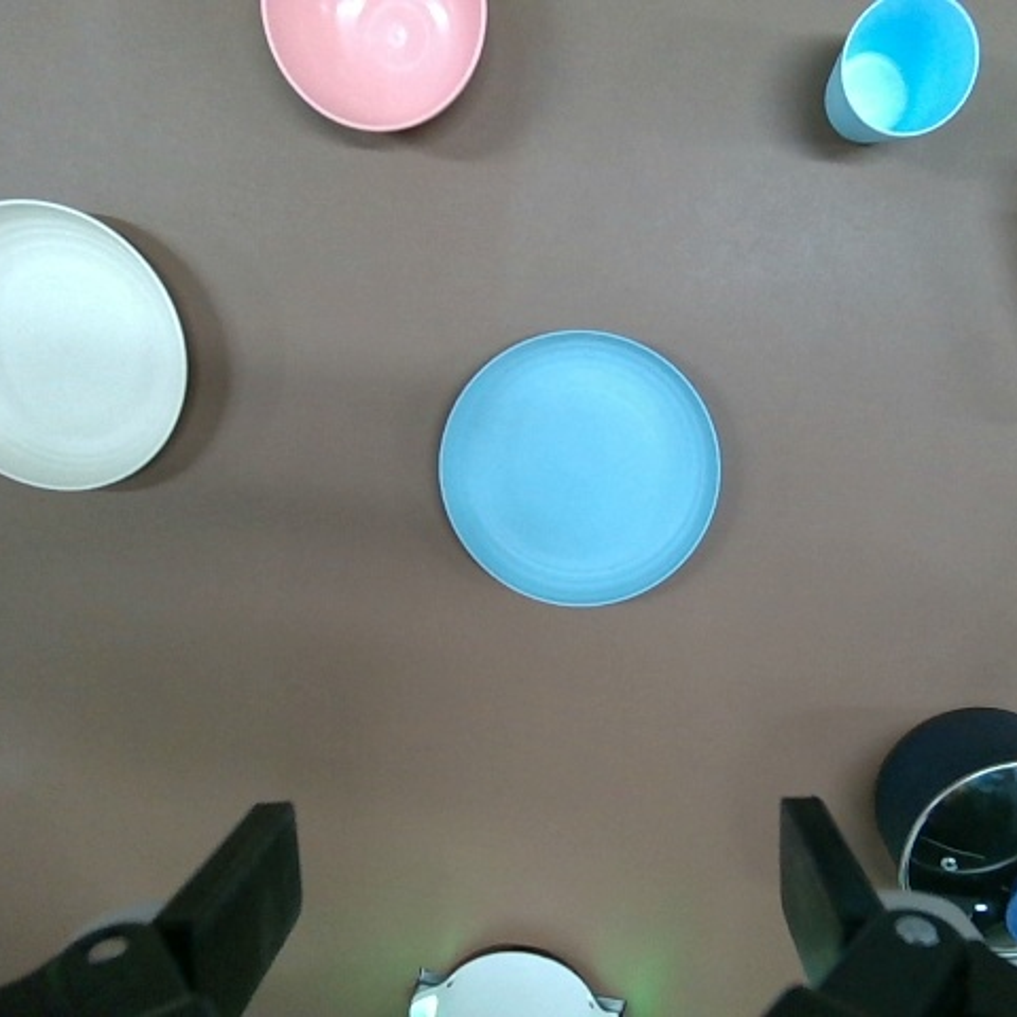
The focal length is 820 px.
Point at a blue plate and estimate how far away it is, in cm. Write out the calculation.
Pixel: (579, 445)
Endpoints: (441, 468), (719, 468)
Size in pixels = 719 − 441 = 278 px
True size ≈ 20.2 cm
Distance = focal length × true size / size in pixels = 820 × 20.2 / 278 = 59.6 cm
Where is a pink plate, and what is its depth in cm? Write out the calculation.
Pixel: (376, 64)
Endpoints: (278, 65), (475, 65)
Size in pixels = 475 − 278 = 197 px
True size ≈ 12.2 cm
Distance = focal length × true size / size in pixels = 820 × 12.2 / 197 = 50.8 cm
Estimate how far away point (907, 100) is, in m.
0.528
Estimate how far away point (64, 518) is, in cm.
62.2
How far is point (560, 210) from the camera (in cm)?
56.1
